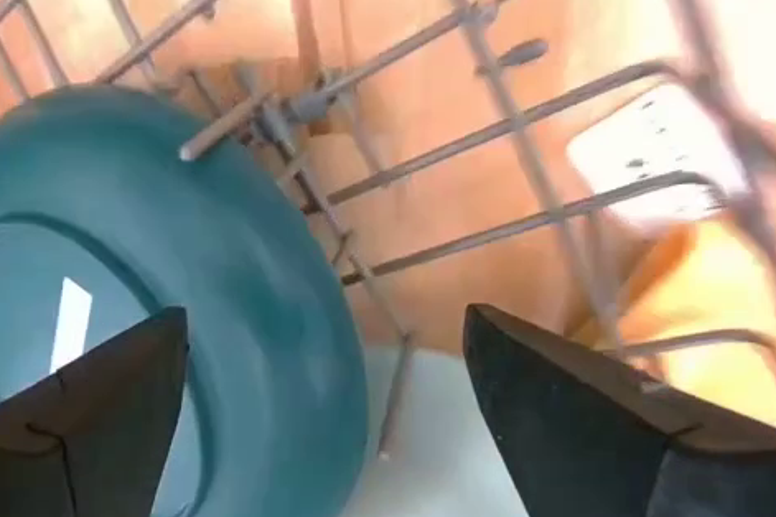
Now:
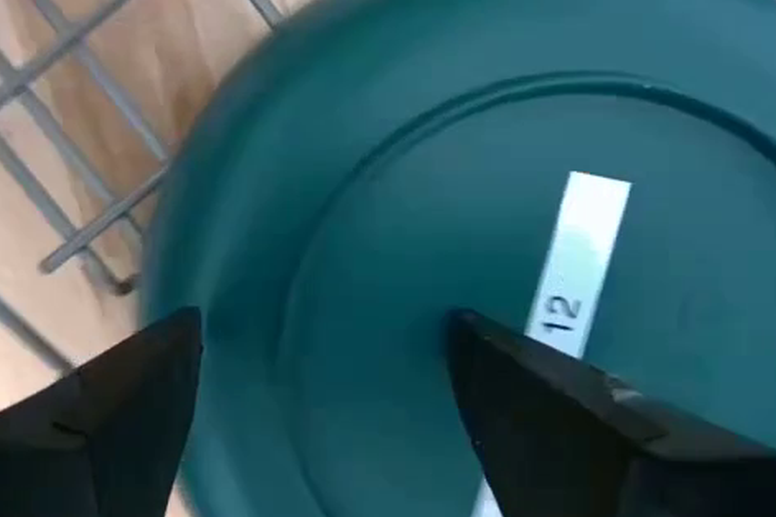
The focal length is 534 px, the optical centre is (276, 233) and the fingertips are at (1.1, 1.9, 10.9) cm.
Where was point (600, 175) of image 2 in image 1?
[79, 285]
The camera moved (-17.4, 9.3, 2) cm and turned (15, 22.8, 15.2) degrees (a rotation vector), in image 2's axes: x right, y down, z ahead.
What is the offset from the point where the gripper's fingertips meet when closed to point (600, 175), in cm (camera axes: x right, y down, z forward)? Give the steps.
Match in image 1: (79, 285)
Lens distortion: small
With the camera's turn undone = (79, 285) rotated by (-15, -22.8, -15.2) degrees = (-202, 579)
Shift in x = -202 − 600 = -802 px
Pixels from centre = -202 − 276 = -478 px
Depth = (focal length × move right − pixels from centre × move ahead) ÷ shift = (534 × (-17.4) − (-478) × 2) ÷ (-802) = (-9291.6 − (-956)) ÷ (-802) = -8335.6 ÷ (-802) = 10.4 cm
Right of the camera = (x − centre x) × depth ÷ focal length = (600 − 276) × 10.4 ÷ 534 = 6.3 cm
Down from the camera = (y − centre y) × depth ÷ focal length = (175 − 233) × 10.4 ÷ 534 = -1.1 cm
From the fingertips = (right, down, depth) − fingertips = (6.3, -1.1, 10.4) − (1.1, 1.9, 10.9) = (5.2, -3.0, -0.5) cm
Between the fingers? no
